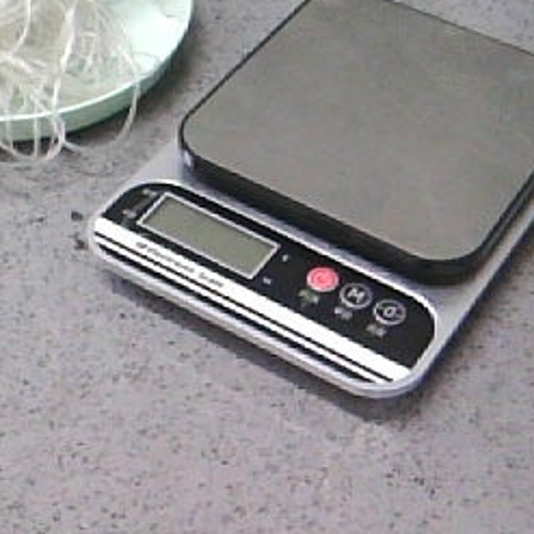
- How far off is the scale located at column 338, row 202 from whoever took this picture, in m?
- About 0.413 metres.
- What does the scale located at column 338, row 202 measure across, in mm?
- About 142 millimetres.
